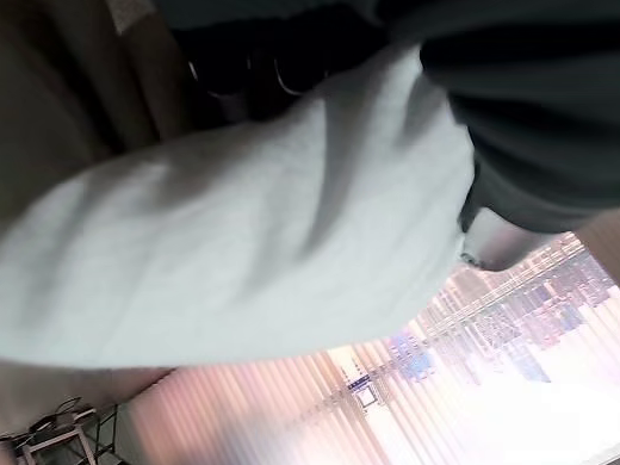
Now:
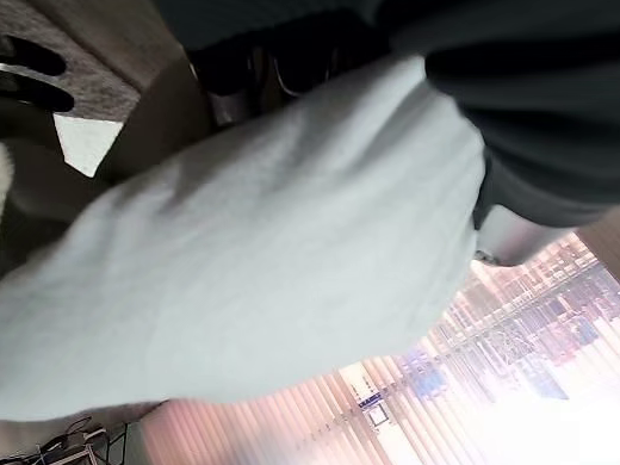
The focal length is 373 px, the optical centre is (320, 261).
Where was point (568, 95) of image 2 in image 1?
on the gripper
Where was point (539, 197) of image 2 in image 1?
on the gripper
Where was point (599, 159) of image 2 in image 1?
on the gripper
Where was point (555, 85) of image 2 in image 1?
on the gripper
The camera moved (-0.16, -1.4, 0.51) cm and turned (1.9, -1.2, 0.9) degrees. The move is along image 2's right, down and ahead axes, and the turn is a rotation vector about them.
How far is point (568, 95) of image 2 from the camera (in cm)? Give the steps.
In image 1: it moves with the camera, so can't triangulate
Estimated depth ≈ 6.2 cm
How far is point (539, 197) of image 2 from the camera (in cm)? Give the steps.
In image 1: it moves with the camera, so can't triangulate
Estimated depth ≈ 8.9 cm
